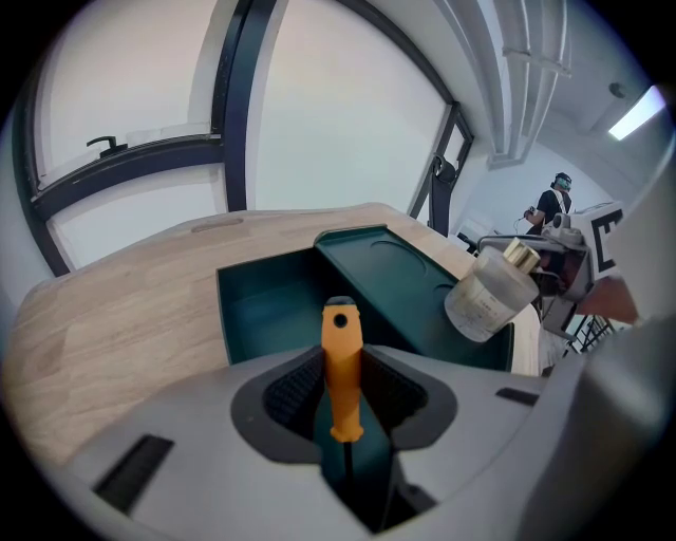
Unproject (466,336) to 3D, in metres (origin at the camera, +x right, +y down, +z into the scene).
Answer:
(0.117, 0.061, 0.116)

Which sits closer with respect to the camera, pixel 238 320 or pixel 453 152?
pixel 238 320

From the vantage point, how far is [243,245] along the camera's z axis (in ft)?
0.853

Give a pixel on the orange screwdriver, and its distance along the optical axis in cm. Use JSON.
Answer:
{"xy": [340, 365], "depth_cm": 10.1}

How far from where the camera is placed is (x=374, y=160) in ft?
2.950

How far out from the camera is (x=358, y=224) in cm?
43.2

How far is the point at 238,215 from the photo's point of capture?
34.3 cm

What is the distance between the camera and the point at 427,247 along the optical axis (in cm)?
42.3

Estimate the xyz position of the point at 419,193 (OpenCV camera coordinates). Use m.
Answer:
(0.864, -0.800, 1.476)

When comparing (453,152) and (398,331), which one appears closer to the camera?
(398,331)

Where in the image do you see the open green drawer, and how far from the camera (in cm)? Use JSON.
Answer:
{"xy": [258, 305], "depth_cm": 17.3}

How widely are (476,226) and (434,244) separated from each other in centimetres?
198.5

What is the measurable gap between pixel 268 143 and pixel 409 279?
730mm

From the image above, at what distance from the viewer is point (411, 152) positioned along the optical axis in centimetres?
104.2

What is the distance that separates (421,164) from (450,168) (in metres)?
0.532

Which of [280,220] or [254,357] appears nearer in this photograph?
[254,357]

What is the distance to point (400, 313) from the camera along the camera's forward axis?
13.0 cm

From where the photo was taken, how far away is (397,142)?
0.899 metres

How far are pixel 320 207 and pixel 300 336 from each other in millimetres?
864
